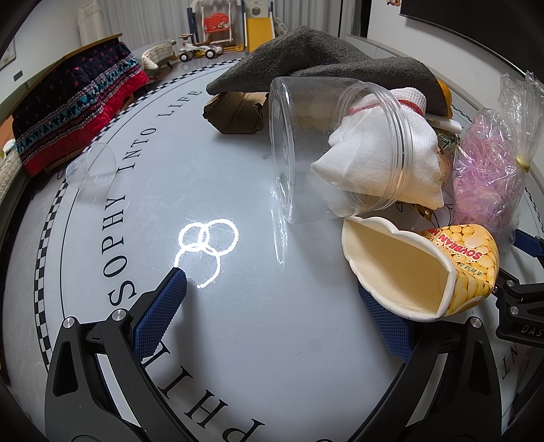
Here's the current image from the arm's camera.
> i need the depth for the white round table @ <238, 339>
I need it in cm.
9.2 cm
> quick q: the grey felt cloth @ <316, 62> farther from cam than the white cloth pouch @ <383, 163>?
yes
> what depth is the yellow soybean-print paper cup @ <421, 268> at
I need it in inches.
2.5 in
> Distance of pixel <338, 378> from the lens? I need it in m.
0.078 m
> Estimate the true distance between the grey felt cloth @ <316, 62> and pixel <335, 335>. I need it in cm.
20.0 cm
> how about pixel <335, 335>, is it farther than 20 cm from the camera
no
